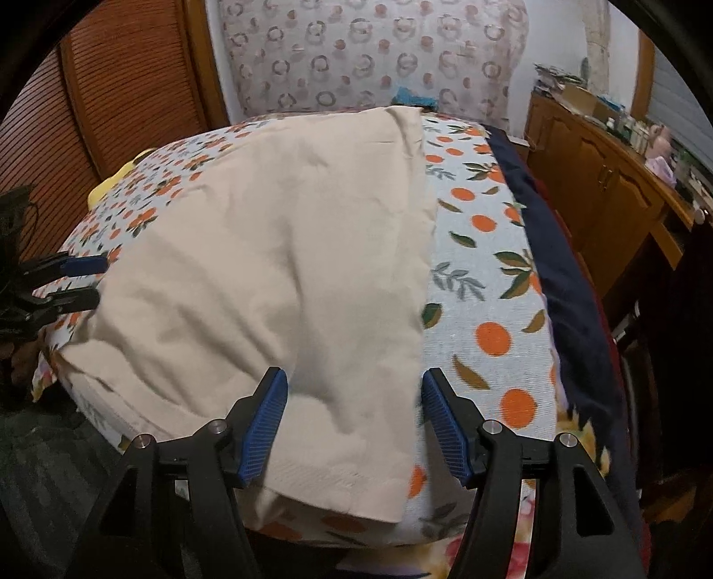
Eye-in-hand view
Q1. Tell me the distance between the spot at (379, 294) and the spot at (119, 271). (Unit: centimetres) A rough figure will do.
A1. About 19 cm.

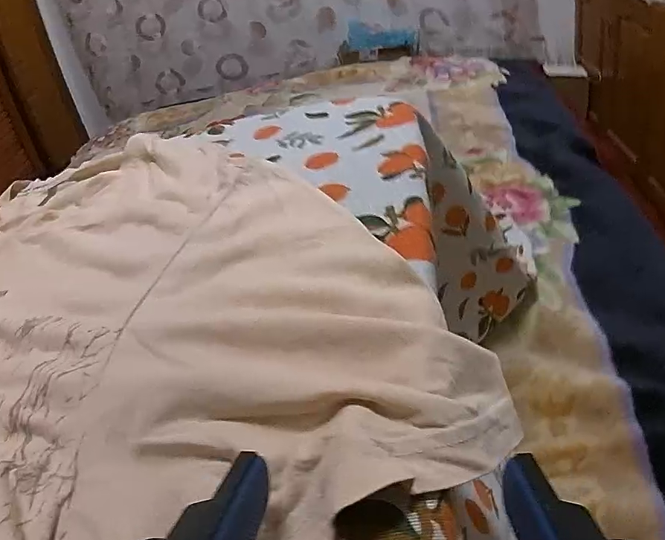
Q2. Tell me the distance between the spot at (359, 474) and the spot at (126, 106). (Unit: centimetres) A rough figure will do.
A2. About 250 cm.

